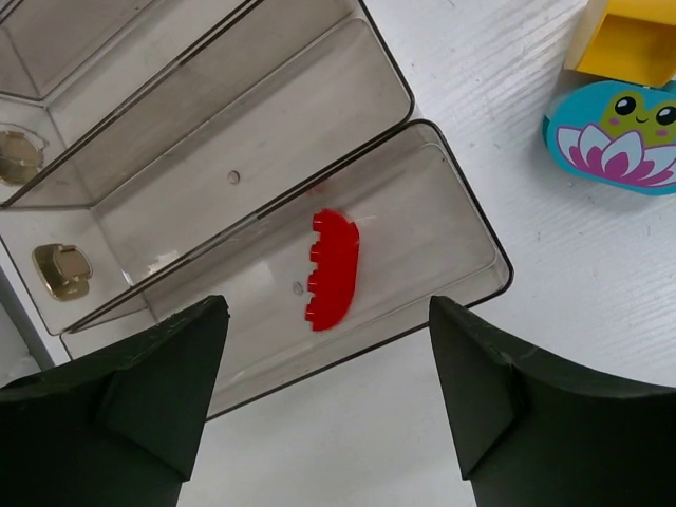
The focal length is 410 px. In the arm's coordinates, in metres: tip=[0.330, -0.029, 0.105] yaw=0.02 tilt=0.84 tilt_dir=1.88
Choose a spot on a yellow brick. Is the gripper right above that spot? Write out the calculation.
Yellow brick: at (628, 43)
Where the gripper would land: (379, 272)
Error right in the picture ≈ 0.103 m
Error up in the picture ≈ 0.092 m
Picture right, in the arm's axes = (cos(yaw), sin(yaw)) = (cos(0.02), sin(0.02)) = (1.000, 0.020)
Picture up, in the arm's axes = (-sin(yaw), cos(yaw)) = (-0.020, 1.000)
Move = error right × picture right + error up × picture up = 0.103 × (1.000, 0.020) + 0.092 × (-0.020, 1.000) = (0.101, 0.094) m
New position = tip + move = (0.330, -0.029) + (0.101, 0.094) = (0.431, 0.065) m
Length of the move = √(0.101² + 0.094²) = 0.138 m
Lined up (within 0.02 m)? 0.138 ≥ 0.02, so no
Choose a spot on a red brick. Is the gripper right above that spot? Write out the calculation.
Red brick: at (333, 269)
Where the gripper would land: (379, 272)
Error right in the picture ≈ -0.020 m
Error up in the picture ≈ 0.004 m
Picture right, in the arm's axes = (cos(yaw), sin(yaw)) = (cos(0.02), sin(0.02)) = (1.000, 0.020)
Picture up, in the arm's axes = (-sin(yaw), cos(yaw)) = (-0.020, 1.000)
Move = error right × picture right + error up × picture up = -0.020 × (1.000, 0.020) + 0.004 × (-0.020, 1.000) = (-0.020, 0.004) m
New position = tip + move = (0.330, -0.029) + (-0.020, 0.004) = (0.310, -0.025) m
Length of the move = √((-0.020)² + 0.004²) = 0.02040 m
Lined up (within 0.02 m)? 0.02040 ≥ 0.02, so no
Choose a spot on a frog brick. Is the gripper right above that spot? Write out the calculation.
Frog brick: at (618, 138)
Where the gripper would land: (379, 272)
Error right in the picture ≈ 0.106 m
Error up in the picture ≈ 0.062 m
Picture right, in the arm's axes = (cos(yaw), sin(yaw)) = (cos(0.02), sin(0.02)) = (1.000, 0.020)
Picture up, in the arm's axes = (-sin(yaw), cos(yaw)) = (-0.020, 1.000)
Move = error right × picture right + error up × picture up = 0.106 × (1.000, 0.020) + 0.062 × (-0.020, 1.000) = (0.105, 0.064) m
New position = tip + move = (0.330, -0.029) + (0.105, 0.064) = (0.435, 0.035) m
Length of the move = √(0.105² + 0.064²) = 0.123 m
Lined up (within 0.02 m)? 0.123 ≥ 0.02, so no
